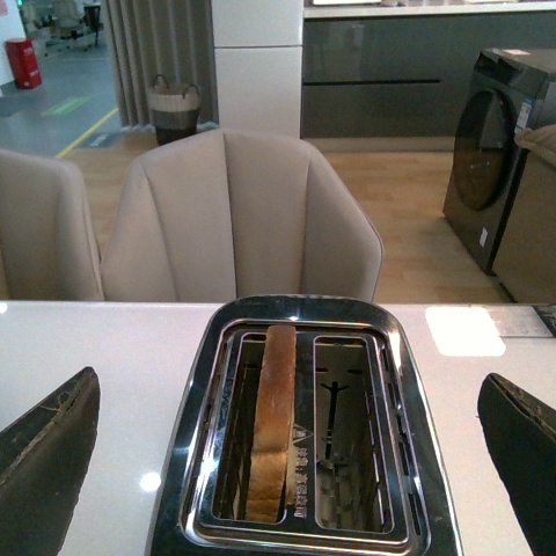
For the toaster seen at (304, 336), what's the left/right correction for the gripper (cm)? Approximately 3.1 centimetres to the right.
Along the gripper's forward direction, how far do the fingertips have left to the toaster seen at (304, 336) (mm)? It's 200 millimetres.
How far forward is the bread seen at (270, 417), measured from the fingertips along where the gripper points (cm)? That'd be 9.7 centimetres.
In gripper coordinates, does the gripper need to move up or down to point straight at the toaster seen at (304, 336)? It's down in the gripper's frame.
